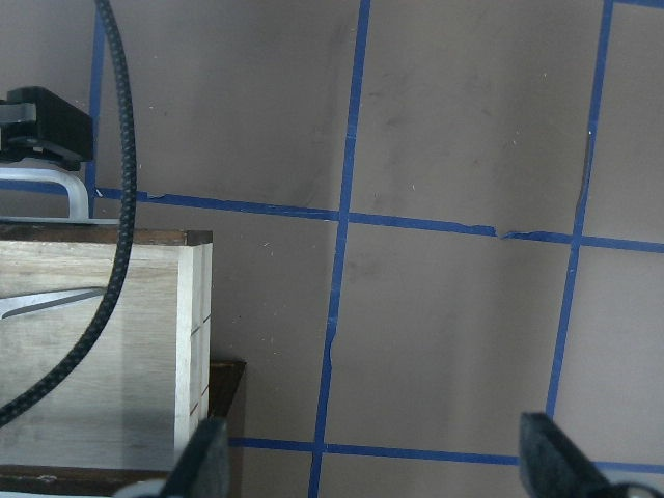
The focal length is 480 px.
How far is the scissors at 15,305 displaced sideways from the gripper fingers? Round it.
The lateral shift required before the jaws line up with the scissors at 15,305 is 24cm left.

How far back from the lens is the scissors at 15,305? Round it.
From the look of it, the scissors at 15,305 are 35cm from the camera.

